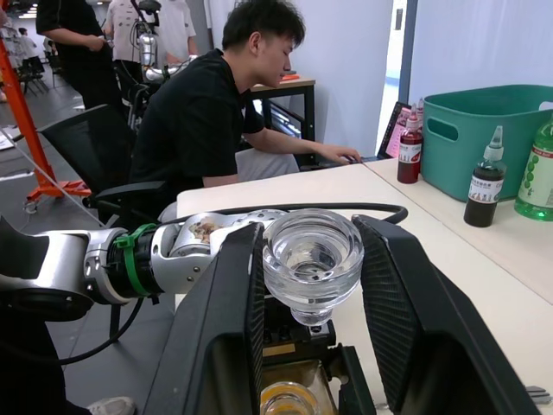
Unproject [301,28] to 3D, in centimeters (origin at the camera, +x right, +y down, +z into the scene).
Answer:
(6.2, -47.5, 90.7)

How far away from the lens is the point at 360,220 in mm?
94

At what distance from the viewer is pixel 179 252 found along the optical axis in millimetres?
255

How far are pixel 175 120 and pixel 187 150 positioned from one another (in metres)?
0.084

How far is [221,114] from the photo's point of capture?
89.8 cm

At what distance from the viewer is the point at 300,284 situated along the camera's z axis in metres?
0.090

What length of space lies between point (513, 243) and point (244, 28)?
2.568ft

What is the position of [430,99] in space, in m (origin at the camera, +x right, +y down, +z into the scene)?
(0.269, -0.186, 0.593)

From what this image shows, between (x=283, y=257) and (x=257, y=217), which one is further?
(x=257, y=217)

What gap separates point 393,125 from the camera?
3.918ft

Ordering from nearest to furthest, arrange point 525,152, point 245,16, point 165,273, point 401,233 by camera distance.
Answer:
point 401,233 < point 165,273 < point 525,152 < point 245,16

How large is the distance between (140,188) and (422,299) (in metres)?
0.914

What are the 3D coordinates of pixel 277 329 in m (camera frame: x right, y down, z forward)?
(0.000, 0.073, 0.199)

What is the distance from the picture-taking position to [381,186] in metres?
0.641

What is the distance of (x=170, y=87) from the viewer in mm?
904

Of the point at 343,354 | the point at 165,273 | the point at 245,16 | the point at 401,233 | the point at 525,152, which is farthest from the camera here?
the point at 245,16

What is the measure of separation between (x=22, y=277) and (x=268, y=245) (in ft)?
0.813

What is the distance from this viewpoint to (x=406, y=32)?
1134mm

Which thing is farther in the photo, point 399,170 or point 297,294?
point 399,170

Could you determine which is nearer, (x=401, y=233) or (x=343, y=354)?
(x=401, y=233)

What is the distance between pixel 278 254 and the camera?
0.097 m

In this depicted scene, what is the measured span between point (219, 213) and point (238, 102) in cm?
75.4

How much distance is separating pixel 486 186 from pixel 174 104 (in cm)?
75.0
